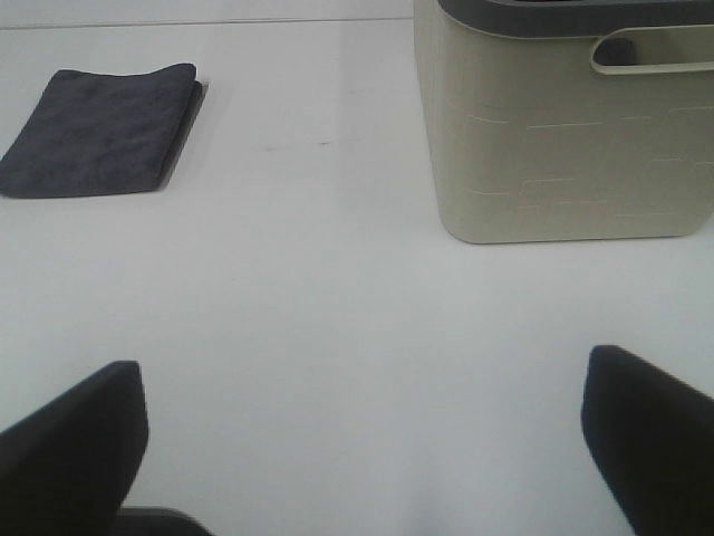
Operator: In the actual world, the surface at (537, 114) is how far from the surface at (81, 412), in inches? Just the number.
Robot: 12.2
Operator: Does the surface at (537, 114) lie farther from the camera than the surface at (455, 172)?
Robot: No.
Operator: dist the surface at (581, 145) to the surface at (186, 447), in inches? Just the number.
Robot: 12.5
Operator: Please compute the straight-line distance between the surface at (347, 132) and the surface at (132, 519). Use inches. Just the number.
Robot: 15.0
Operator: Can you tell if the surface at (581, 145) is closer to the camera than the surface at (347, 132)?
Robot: Yes.
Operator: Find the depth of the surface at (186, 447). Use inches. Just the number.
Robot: 14.2
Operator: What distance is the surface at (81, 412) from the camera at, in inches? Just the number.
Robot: 3.7
